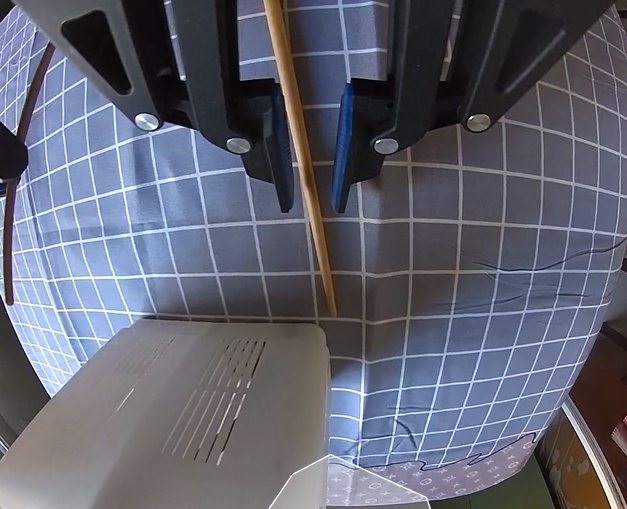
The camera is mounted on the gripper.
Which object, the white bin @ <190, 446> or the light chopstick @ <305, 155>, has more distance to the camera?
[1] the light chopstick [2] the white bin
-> [1]
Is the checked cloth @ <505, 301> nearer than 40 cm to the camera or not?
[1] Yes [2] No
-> [1]
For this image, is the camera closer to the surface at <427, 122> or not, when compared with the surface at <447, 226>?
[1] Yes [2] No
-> [1]
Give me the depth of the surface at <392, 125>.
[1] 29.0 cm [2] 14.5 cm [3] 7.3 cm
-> [3]
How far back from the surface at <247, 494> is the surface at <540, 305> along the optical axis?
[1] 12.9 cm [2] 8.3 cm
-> [2]
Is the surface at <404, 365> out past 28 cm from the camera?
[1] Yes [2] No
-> [2]
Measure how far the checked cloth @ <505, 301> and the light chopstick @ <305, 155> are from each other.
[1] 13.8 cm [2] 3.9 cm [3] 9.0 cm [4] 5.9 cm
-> [1]
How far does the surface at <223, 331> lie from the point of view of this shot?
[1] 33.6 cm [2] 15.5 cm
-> [2]
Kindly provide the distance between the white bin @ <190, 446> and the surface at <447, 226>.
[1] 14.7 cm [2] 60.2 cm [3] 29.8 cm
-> [1]
